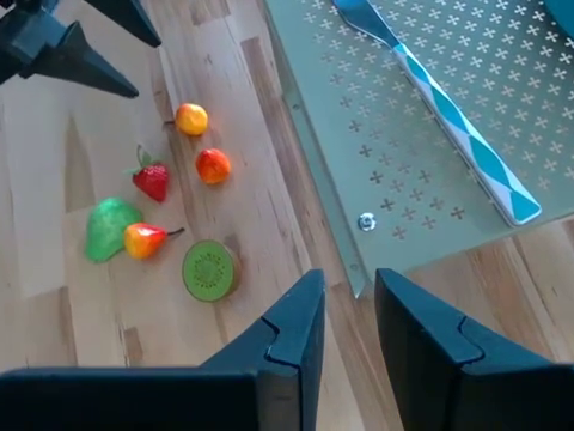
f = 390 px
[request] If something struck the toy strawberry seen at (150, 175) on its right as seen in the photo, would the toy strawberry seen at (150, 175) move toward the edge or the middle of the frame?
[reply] The edge
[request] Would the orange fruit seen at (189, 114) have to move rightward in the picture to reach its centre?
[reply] Yes
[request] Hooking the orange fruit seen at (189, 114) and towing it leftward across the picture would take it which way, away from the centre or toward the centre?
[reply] Away from the centre
